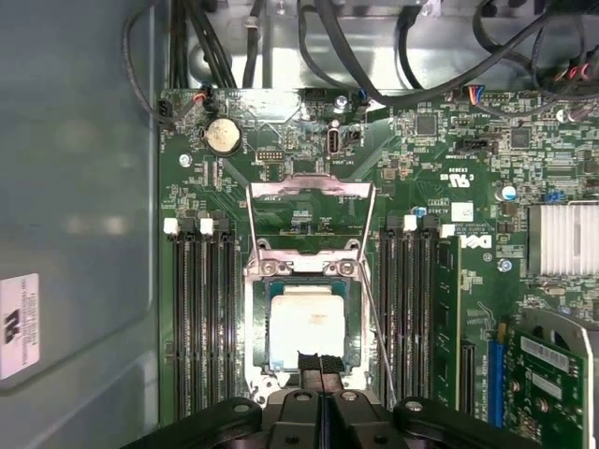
Question: What depth would a depth sensor at the camera report for the motherboard at pixel x=440, y=159?
(1) 43.6 cm
(2) 11.7 cm
(3) 22.6 cm
(4) 84.1 cm
Answer: (3)

Question: The cpu at pixel x=308, y=323 vs point x=565, y=427, which is nearer the lens?
(1) point x=565, y=427
(2) the cpu at pixel x=308, y=323
Answer: (1)

Question: How far is the load plate at pixel x=311, y=200 from the socket at pixel x=257, y=282?
(1) 24.2 cm
(2) 5.9 cm
(3) 15.1 cm
(4) 9.4 cm
Answer: (2)

Question: The load plate at pixel x=311, y=200 is how far from the camera?
(1) 22.6 cm
(2) 6.3 cm
(3) 42.8 cm
(4) 11.9 cm
Answer: (1)

Question: Is the socket at pixel x=257, y=282 less than 30 cm away from where the picture was taken?
(1) Yes
(2) No
Answer: (1)

Question: Depth of the thin locking lever at pixel x=378, y=327 from the viewer?
(1) 46.8 cm
(2) 22.2 cm
Answer: (2)

